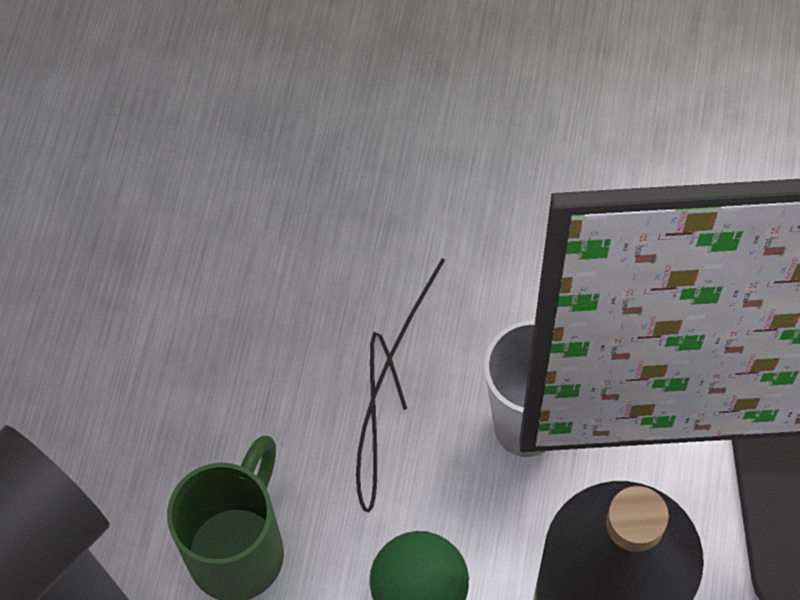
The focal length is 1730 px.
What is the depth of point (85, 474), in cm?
122.3
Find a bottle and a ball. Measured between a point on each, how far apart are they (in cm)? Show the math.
Bottle: pixel (620, 547), depth ≈ 89.2 cm
Ball: pixel (419, 569), depth ≈ 112.2 cm
Offset across the image ≈ 11.1 cm
Depth offset = 112.2 - 89.2 = 23.0 cm
Distance = sqrt(offset across the image^2 + depth offset^2) = sqrt(11.1^2 + 23.0^2) = 25.5 cm
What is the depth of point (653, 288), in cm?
85.9
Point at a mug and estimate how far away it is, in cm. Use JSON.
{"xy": [229, 525], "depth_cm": 120.2}
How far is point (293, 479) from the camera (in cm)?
121.9
